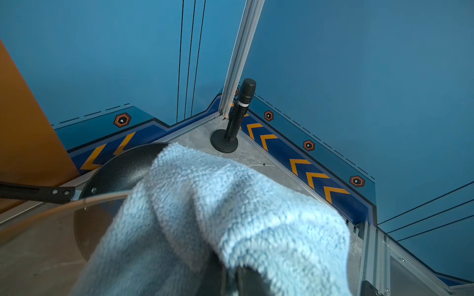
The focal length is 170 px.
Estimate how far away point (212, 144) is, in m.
0.659
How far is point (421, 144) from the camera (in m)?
0.452
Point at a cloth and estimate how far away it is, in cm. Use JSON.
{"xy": [205, 205], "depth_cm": 8.2}
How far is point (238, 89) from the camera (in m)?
0.760
